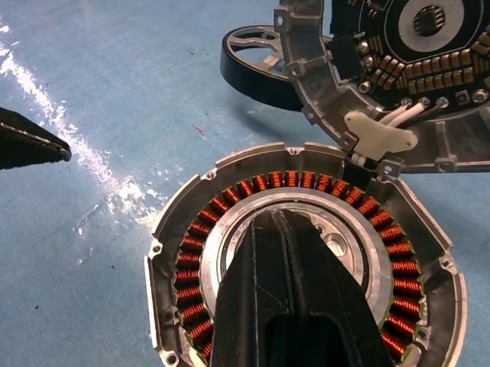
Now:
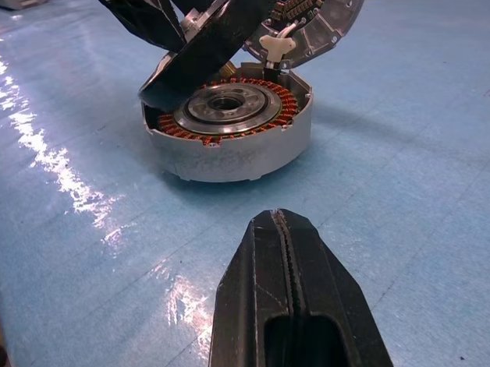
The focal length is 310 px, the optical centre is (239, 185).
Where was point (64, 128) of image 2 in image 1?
[34, 209]
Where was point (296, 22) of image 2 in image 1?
[424, 103]
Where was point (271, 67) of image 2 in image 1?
[361, 164]
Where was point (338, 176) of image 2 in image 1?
out of view
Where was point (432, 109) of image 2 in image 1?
out of view
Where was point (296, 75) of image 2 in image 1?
[412, 199]
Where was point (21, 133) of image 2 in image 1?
out of view
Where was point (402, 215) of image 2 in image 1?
out of view
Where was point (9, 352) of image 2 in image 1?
out of view
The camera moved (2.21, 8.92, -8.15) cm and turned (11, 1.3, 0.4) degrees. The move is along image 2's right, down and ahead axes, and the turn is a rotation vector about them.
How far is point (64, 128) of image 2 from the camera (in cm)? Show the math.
Same point in image 1: (34, 209)
Lens distortion: small
With the camera's turn undone = (34, 209) rotated by (-11, -1.3, -0.4) degrees = (17, 273)
Disparity in y = 273 - 128 = 145 px
Pixels from centre = 273 - 185 = 88 px
Depth = (focal length × move down - pixels from centre × move ahead) / disparity = (310 × 8.92 - 88 × (-8.15)) / 145 = (2765.2 - (-717.2)) / 145 = 3482.4 / 145 = 24.0 cm
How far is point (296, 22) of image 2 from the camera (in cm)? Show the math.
Same point in image 1: (424, 103)
Lens distortion: small
With the camera's turn undone = (424, 103) rotated by (-11, -1.3, -0.4) degrees = (409, 164)
Disparity in y = 164 - 22 = 142 px
Pixels from centre = 164 - 185 = -21 px
Depth = (focal length × move down - pixels from centre × move ahead) / disparity = (310 × 8.92 - (-21) × (-8.15)) / 142 = (2765.2 - 171.15) / 142 = 2594.05 / 142 = 18.3 cm
